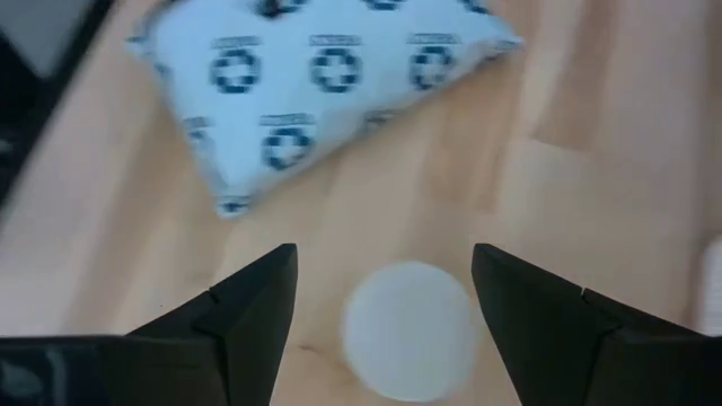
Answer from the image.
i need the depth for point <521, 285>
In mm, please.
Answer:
The z-distance from the camera to point <521, 285> is 82 millimeters.
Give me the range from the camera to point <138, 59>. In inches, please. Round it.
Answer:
In this image, the depth of point <138, 59> is roughly 10 inches.
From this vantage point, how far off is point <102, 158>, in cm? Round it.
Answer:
From where the picture was taken, point <102, 158> is about 23 centimeters away.
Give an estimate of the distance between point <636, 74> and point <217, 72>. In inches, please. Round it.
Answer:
A straight line from point <636, 74> to point <217, 72> would be 9 inches long.
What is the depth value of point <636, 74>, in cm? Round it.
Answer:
Point <636, 74> sits 21 centimeters from the camera.
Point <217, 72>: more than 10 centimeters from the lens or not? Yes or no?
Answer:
Yes
